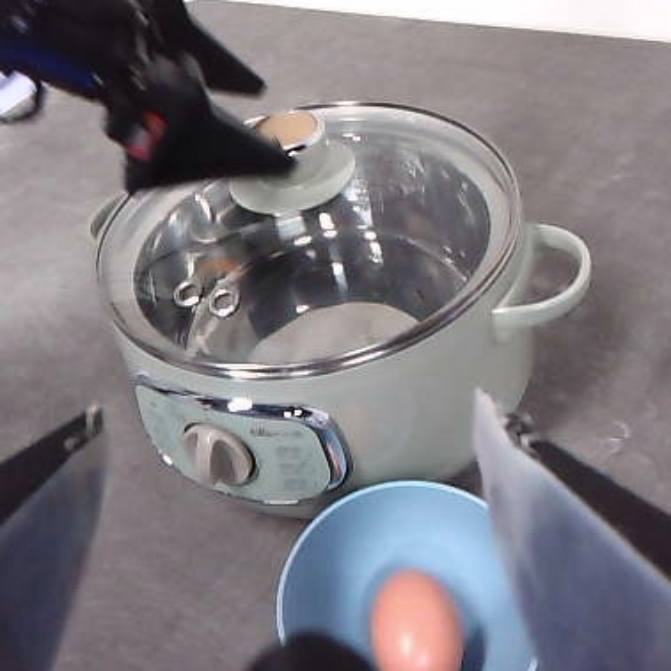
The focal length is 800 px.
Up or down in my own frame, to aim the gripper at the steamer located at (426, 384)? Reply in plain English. In the gripper's own frame, the vertical direction toward the steamer located at (426, 384) is down.
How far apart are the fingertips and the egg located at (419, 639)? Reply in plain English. The distance separating the egg located at (419, 639) from the fingertips is 0.270 metres.
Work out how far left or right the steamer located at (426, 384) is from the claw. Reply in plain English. In the left-right direction, the steamer located at (426, 384) is displaced from the claw by 0.062 metres to the right.
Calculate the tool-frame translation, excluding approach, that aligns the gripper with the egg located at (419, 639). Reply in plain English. To center the egg located at (419, 639) on the tool axis, the gripper moves 0.055 metres to the right and 0.210 metres down.
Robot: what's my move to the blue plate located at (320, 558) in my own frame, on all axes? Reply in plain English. Relative to the gripper's fingertips, the blue plate located at (320, 558) is positioned 0.011 metres to the right, 0.200 metres down and 0.201 metres forward.
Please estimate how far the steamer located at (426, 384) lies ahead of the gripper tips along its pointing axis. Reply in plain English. The along-axis distance from the fingertips to the steamer located at (426, 384) works out to 0.223 metres.
